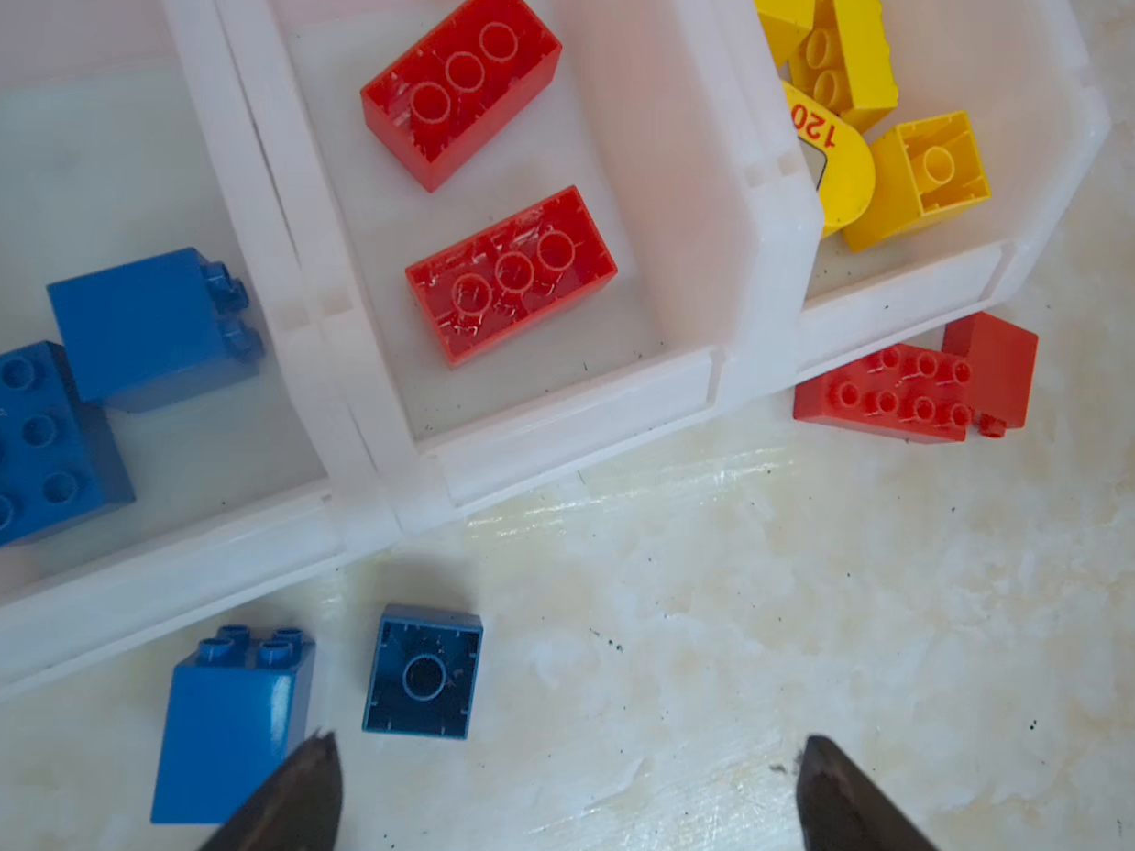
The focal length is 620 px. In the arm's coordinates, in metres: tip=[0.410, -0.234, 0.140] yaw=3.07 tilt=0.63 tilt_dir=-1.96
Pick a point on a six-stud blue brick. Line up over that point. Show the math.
Six-stud blue brick: at (27, 443)
Going straight down, the gripper lands at: (494, 616)
Offset right in the image ≈ -0.131 m
Offset up in the image ≈ 0.053 m
Image right, in the arm's axes = (cos(yaw), sin(yaw)) = (cos(3.07), sin(3.07)) = (-0.997, 0.072)
Image up, in the arm's axes = (-sin(yaw), cos(yaw)) = (-0.072, -0.997)
Move = offset right × image right + offset up × image up = -0.131 × (-0.997, 0.072) + 0.053 × (-0.072, -0.997) = (0.127, -0.062) m
New position = tip + move = (0.410, -0.234) + (0.127, -0.062) = (0.537, -0.296) m
Length of the move = √(0.127² + (-0.062)²) = 0.141 m
Lined up to begin with (within 0.02 m)? 0.141 ≥ 0.02, so no
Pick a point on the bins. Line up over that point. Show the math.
Bins: at (557, 429)
Going straight down, the gripper lands at: (494, 616)
Offset right in the image ≈ 0.014 m
Offset up in the image ≈ 0.057 m
Image right, in the arm's axes = (cos(yaw), sin(yaw)) = (cos(3.07), sin(3.07)) = (-0.997, 0.072)
Image up, in the arm's axes = (-sin(yaw), cos(yaw)) = (-0.072, -0.997)
Move = offset right × image right + offset up × image up = 0.014 × (-0.997, 0.072) + 0.057 × (-0.072, -0.997) = (-0.018, -0.056) m
New position = tip + move = (0.410, -0.234) + (-0.018, -0.056) = (0.392, -0.290) m
Length of the move = √((-0.018)² + (-0.056)²) = 0.059 m
Lined up to begin with (within 0.02 m)? 0.059 ≥ 0.02, so no
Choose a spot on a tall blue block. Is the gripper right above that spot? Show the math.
Tall blue block: at (149, 323)
Going straight down, the gripper lands at: (494, 616)
Offset right in the image ≈ -0.098 m
Offset up in the image ≈ 0.083 m
Image right, in the arm's axes = (cos(yaw), sin(yaw)) = (cos(3.07), sin(3.07)) = (-0.997, 0.072)
Image up, in the arm's axes = (-sin(yaw), cos(yaw)) = (-0.072, -0.997)
Move = offset right × image right + offset up × image up = -0.098 × (-0.997, 0.072) + 0.083 × (-0.072, -0.997) = (0.092, -0.090) m
New position = tip + move = (0.410, -0.234) + (0.092, -0.090) = (0.502, -0.324) m
Length of the move = √(0.092² + (-0.090)²) = 0.129 m
Lined up (within 0.02 m)? 0.129 ≥ 0.02, so no
